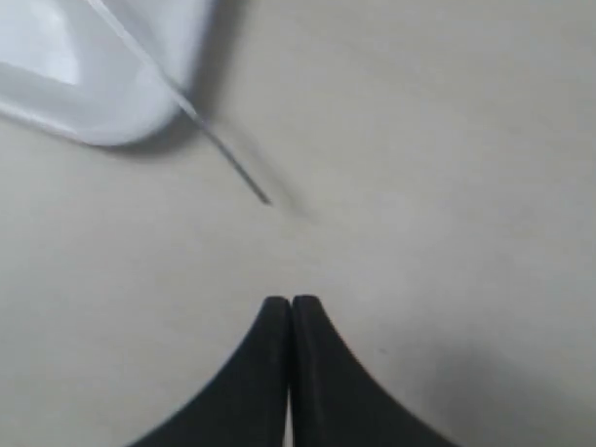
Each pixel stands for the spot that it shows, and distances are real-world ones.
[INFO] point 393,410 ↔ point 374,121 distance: 5 inches.
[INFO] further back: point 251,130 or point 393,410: Point 251,130.
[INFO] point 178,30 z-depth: 7 inches.
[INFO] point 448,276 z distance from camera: 7 inches.
